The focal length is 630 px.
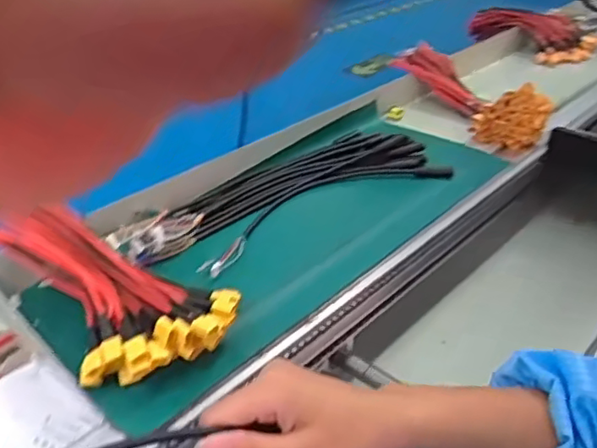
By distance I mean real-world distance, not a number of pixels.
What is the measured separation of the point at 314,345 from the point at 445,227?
23.3cm

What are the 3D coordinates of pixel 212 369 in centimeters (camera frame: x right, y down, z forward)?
(-6.9, 11.8, 50.8)

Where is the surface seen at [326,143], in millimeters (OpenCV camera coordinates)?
(37, -106, 828)

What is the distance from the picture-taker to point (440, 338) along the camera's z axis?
2.337 ft

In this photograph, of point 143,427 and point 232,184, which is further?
point 232,184

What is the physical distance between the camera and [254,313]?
22.22 inches

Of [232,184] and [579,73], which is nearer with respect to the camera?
[232,184]

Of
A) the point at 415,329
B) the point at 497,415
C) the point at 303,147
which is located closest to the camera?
the point at 497,415

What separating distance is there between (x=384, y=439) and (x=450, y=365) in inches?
15.04

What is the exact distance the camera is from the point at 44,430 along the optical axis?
55.8cm

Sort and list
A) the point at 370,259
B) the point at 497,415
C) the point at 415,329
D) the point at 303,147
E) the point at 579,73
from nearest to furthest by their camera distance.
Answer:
the point at 497,415, the point at 370,259, the point at 415,329, the point at 303,147, the point at 579,73

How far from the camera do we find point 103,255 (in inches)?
21.55

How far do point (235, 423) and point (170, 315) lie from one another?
7.30 inches

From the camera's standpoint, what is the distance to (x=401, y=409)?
0.349 m

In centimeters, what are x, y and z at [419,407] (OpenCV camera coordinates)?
(6.8, 10.3, 35.3)

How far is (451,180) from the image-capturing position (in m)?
0.775

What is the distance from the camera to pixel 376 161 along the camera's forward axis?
797 mm

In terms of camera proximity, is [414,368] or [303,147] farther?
[303,147]

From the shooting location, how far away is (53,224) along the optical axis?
0.578m

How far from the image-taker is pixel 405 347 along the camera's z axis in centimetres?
70.4

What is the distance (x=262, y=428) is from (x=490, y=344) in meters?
0.458

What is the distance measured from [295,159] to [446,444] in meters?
0.491

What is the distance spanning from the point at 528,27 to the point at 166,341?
1.062 m
